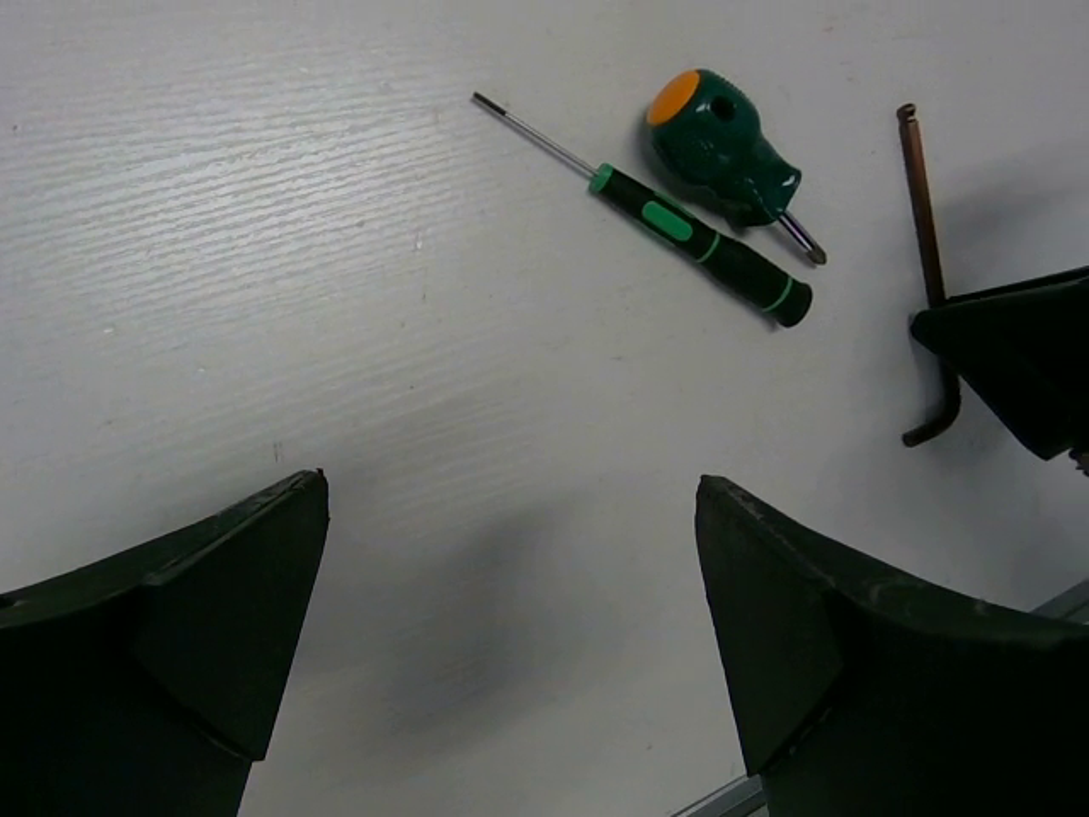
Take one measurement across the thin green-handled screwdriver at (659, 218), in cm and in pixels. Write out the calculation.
Physical size ≈ 14.7 cm
Endpoints: (472, 97), (805, 312)
Size in pixels = √((805 - 472)² + (312 - 97)²) = 396 px
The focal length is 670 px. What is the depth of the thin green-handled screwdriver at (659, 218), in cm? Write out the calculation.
Depth = focal length × physical size / size in pixels = 670 × 14.7 / 396 = 24.9 cm
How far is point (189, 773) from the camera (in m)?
0.093
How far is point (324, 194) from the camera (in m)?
0.212
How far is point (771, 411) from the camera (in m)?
0.278
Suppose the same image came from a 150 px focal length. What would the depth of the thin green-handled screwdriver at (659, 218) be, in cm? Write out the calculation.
Depth = focal length × physical size / size in pixels = 150 × 14.7 / 396 = 5.6 cm
